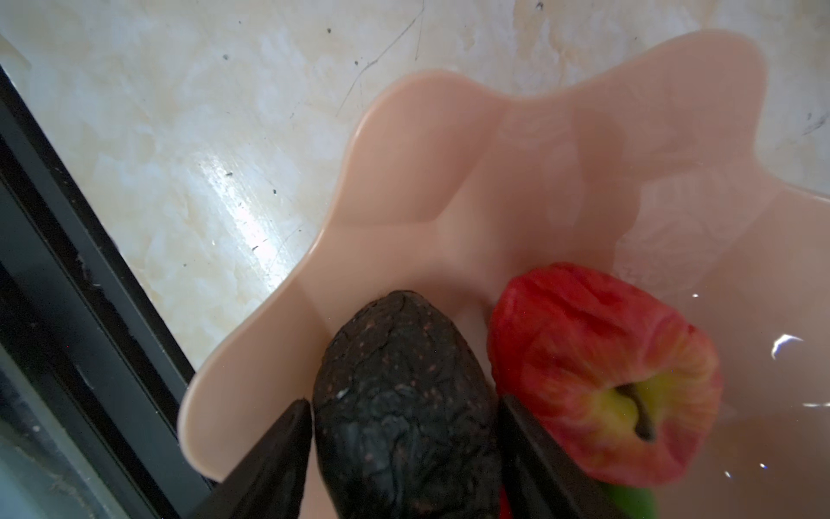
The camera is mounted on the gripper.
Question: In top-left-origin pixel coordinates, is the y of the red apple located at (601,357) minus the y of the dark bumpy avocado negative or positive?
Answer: negative

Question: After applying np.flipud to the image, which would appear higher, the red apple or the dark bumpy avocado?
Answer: the dark bumpy avocado

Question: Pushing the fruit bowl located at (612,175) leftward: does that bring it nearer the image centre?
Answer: yes

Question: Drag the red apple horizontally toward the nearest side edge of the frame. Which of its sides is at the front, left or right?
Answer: right

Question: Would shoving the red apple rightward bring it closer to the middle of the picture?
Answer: no

